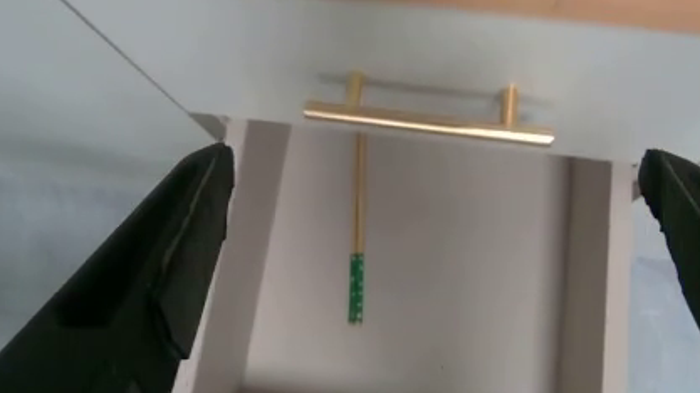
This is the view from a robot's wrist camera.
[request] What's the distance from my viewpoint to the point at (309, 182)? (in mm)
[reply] 609 millimeters
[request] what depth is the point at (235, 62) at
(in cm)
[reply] 33.4 centimeters
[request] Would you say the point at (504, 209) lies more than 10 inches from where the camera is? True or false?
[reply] true
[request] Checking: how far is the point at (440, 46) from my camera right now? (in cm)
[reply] 26.7 centimeters
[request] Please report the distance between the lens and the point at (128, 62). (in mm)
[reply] 360 millimeters
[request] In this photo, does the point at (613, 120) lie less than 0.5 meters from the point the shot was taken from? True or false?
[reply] true
